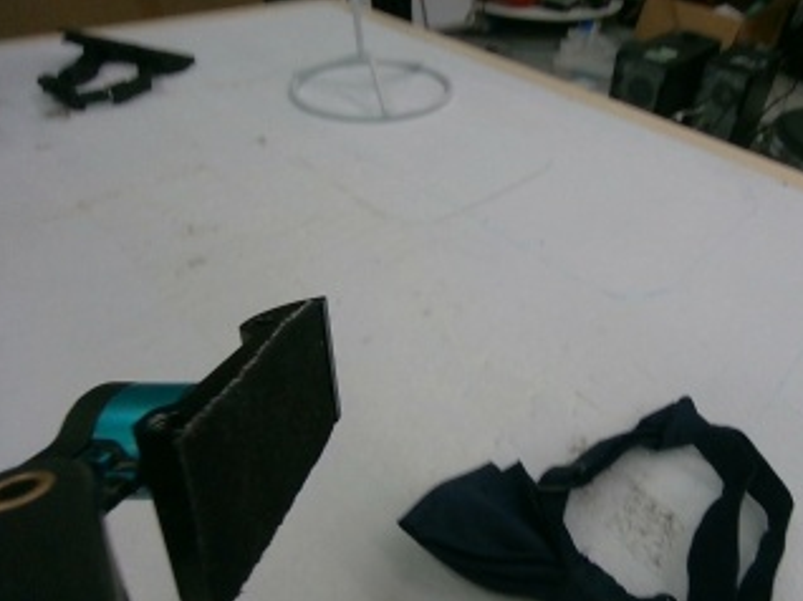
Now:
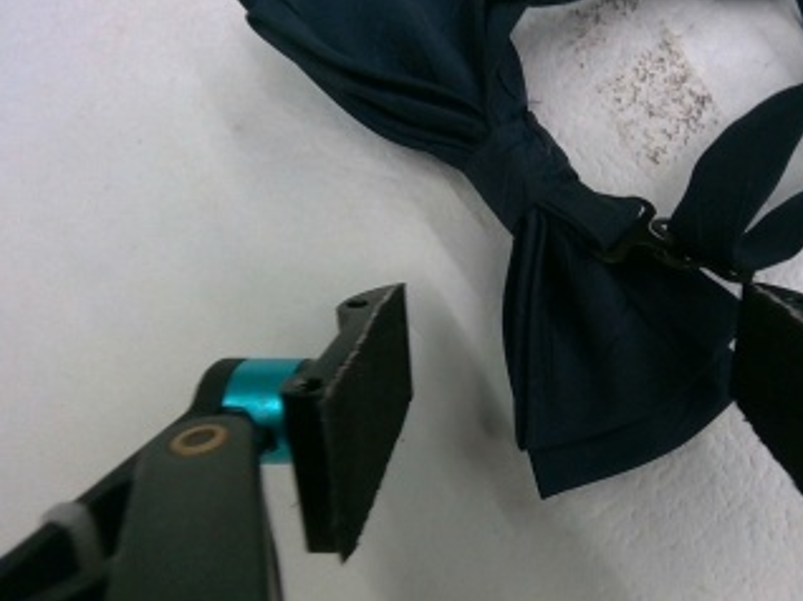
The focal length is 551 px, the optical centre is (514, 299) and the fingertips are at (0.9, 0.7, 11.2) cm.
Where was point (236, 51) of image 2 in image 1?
[374, 553]
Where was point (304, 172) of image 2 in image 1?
out of view
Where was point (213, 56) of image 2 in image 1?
[358, 558]
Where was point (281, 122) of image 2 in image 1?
[413, 597]
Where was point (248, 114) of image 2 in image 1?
[390, 596]
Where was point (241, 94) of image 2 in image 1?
[381, 583]
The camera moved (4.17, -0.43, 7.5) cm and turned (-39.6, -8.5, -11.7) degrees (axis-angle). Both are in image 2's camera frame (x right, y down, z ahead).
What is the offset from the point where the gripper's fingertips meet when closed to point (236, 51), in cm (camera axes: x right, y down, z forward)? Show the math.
Same point in image 1: (374, 553)
Lens distortion: small
With the camera's turn undone = (374, 553) rotated by (39.6, 8.5, 11.7) degrees = (459, 130)
Parallax in x = 459 − 236 = 223 px
Pixels from centre = 459 − 514 = -55 px
Depth = (focal length × move right − pixels from centre × move ahead) ÷ parallax = (551 × 4.17 − (-55) × 7.5) ÷ 223 = (2297.67 − (-412.5)) ÷ 223 = 2710.17 ÷ 223 = 12.2 cm
Right of the camera = (x − centre x) × depth ÷ focal length = (236 − 514) × 12.2 ÷ 551 = -6.2 cm
Down from the camera = (y − centre y) × depth ÷ focal length = (51 − 299) × 12.2 ÷ 551 = -5.5 cm
From the fingertips = (right, down, depth) − fingertips = (-6.2, -5.5, 12.2) − (0.9, 0.7, 11.2) = (-7.1, -6.2, 1.0) cm
Between the fingers? no
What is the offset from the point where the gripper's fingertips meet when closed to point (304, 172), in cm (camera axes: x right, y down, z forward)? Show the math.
Same point in image 1: out of view, so can't triangulate
Depth ≈ 11.8 cm
Right of the camera = (x − centre x) × depth ÷ focal length = (304 − 514) × 11.8 ÷ 551 = -4.5 cm
Down from the camera = (y − centre y) × depth ÷ focal length = (172 − 299) × 11.8 ÷ 551 = -2.7 cm
From the fingertips = (right, down, depth) − fingertips = (-4.5, -2.7, 11.8) − (0.9, 0.7, 11.2) = (-5.4, -3.4, 0.6) cm
Between the fingers? no
